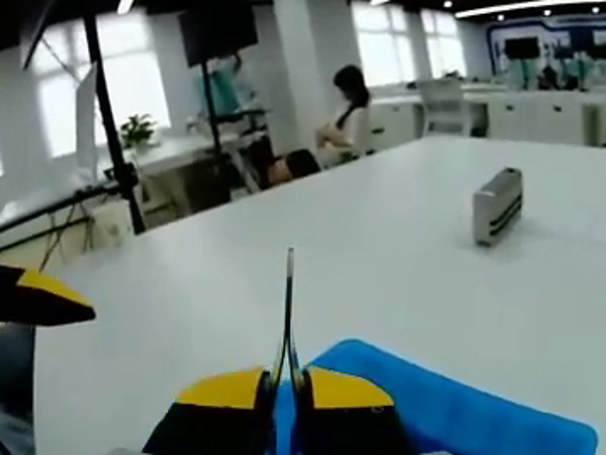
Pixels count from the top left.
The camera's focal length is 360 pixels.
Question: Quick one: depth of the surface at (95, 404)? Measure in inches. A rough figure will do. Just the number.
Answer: 9

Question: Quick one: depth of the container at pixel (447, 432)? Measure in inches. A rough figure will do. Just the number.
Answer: 7

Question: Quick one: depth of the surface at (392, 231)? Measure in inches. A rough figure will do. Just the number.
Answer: 19

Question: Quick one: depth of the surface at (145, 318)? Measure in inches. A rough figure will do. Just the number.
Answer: 14

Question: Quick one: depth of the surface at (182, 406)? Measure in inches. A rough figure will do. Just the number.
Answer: 3

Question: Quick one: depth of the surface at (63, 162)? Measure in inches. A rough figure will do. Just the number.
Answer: 131

